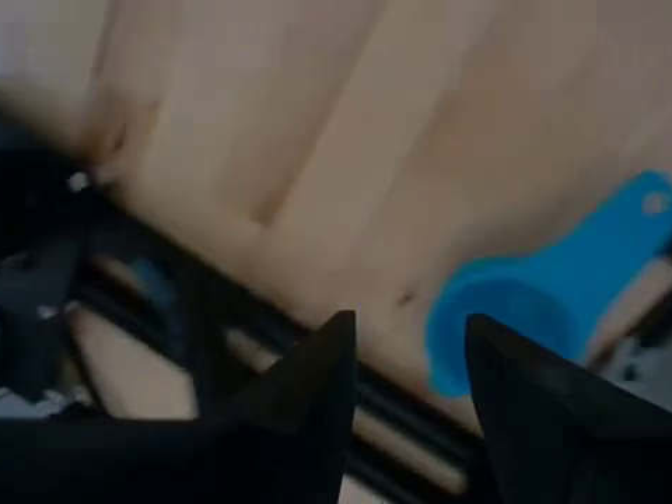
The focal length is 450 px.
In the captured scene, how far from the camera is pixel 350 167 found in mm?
253

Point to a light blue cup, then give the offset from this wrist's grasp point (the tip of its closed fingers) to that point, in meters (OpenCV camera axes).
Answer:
(528,307), offset (0.073, 0.007, 0.103)

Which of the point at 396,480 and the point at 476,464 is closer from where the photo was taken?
the point at 476,464

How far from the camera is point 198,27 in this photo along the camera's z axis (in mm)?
254

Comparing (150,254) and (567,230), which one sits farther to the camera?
(150,254)

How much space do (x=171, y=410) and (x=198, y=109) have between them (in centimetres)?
23.4

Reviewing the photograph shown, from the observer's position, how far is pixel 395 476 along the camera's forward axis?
0.303m

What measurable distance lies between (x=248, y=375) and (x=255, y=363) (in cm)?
5.9

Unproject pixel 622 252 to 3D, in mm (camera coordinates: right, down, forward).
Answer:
(127, 0, 189)

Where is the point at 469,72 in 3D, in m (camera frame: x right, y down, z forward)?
(0.065, -0.088, 0.216)

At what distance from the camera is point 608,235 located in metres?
0.190

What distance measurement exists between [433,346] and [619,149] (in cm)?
13.2

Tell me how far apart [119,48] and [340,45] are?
0.135 meters

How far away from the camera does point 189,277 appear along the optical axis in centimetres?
28.8

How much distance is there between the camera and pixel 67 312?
339 millimetres

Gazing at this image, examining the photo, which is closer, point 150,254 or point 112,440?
point 112,440

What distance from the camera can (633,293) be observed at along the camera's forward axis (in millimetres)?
224

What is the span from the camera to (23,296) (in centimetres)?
32.9
